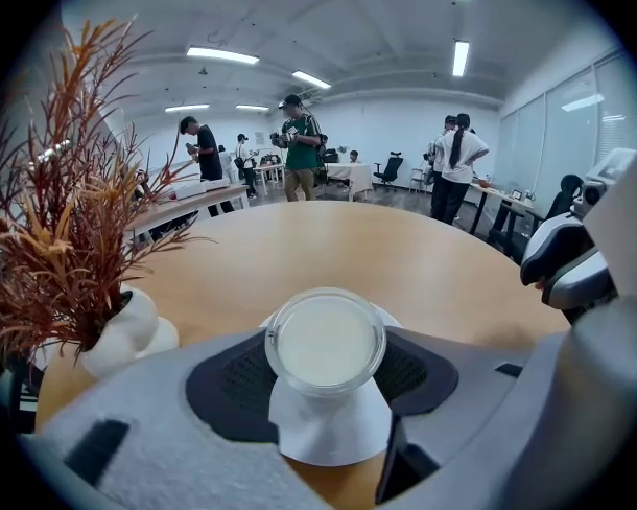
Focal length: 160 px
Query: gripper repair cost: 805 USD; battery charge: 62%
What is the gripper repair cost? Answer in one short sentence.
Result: The gripper repair cost is 805 USD.
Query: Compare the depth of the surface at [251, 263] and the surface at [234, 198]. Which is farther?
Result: The surface at [234, 198].
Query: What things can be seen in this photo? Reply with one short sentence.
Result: The photo shows a cup held by a gripper, a round wooden table, a plant in a white vase, several people, desks, office chairs and ceiling lights.
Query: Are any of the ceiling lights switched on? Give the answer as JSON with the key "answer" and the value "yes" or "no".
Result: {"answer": "yes"}
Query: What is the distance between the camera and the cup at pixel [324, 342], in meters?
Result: Estimated at 0.075 m.
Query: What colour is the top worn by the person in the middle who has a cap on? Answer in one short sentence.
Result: The person's top is green.
